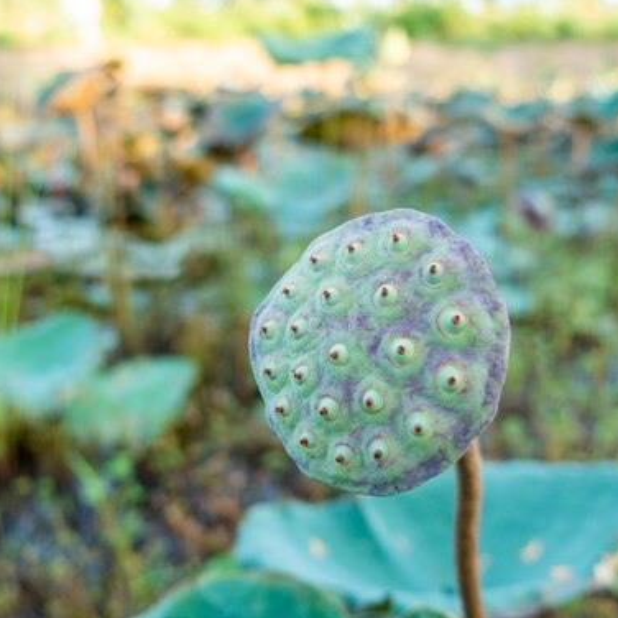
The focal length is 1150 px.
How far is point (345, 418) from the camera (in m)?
0.396
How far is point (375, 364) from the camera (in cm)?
39.7
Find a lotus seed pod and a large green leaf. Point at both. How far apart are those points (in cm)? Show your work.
Lotus seed pod: at (382, 354), depth ≈ 39.7 cm
Large green leaf: at (518, 538), depth ≈ 69.2 cm
Gap across the image ≈ 15.7 cm
Depth gap = 69.2 − 39.7 = 29.5 cm
Total distance = √(gap across the image² + depth gap²) = √(15.7² + 29.5²) = 33.4 cm
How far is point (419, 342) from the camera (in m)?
0.395
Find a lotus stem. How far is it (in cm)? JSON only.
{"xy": [470, 538], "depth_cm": 48.3}
